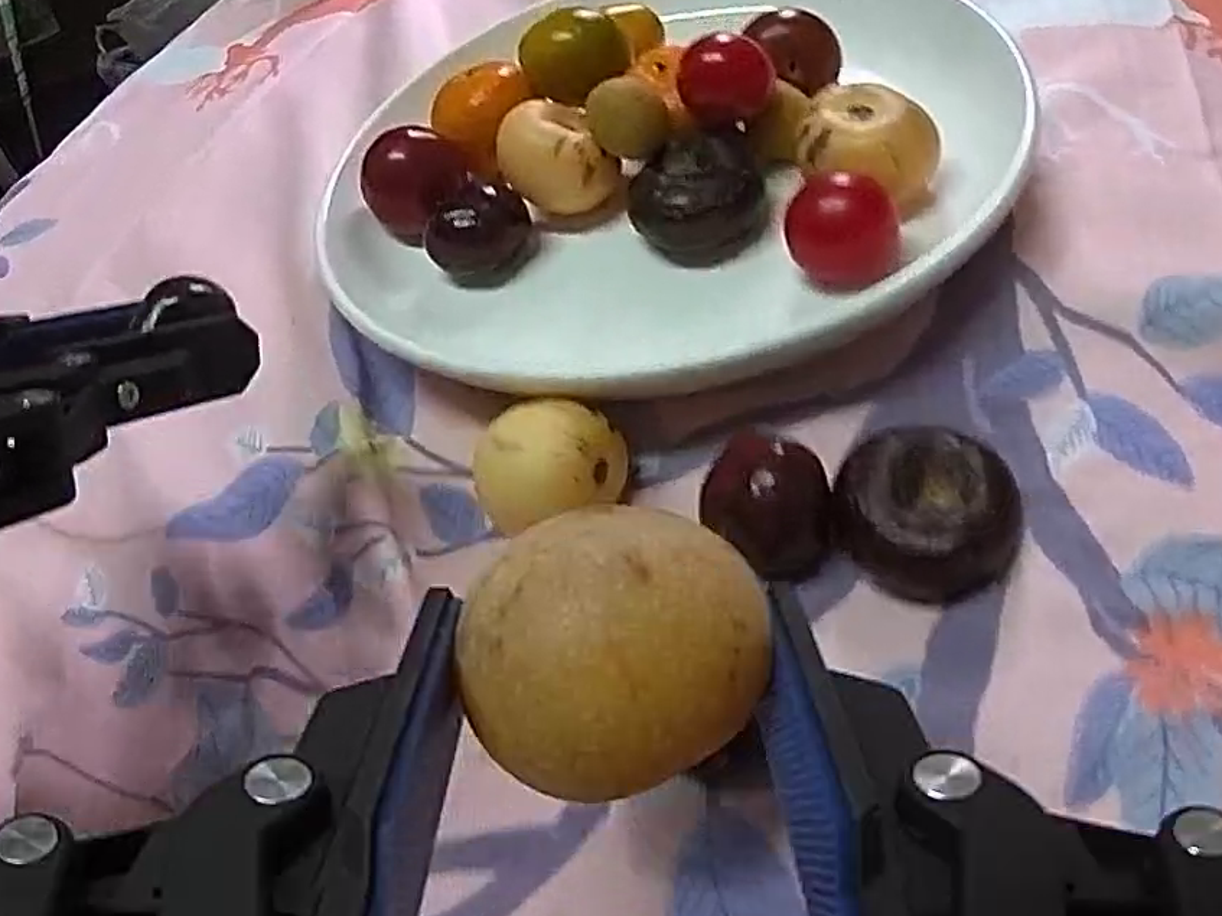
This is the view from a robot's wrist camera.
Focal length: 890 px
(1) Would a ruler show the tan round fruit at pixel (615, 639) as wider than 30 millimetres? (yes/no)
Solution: Yes.
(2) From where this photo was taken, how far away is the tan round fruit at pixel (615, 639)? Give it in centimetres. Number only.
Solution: 10.4
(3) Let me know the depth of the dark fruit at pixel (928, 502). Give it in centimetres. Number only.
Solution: 18.8
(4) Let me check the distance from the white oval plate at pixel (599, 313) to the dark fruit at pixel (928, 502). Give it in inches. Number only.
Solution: 4.9
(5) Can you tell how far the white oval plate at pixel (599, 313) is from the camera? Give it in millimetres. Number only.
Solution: 276
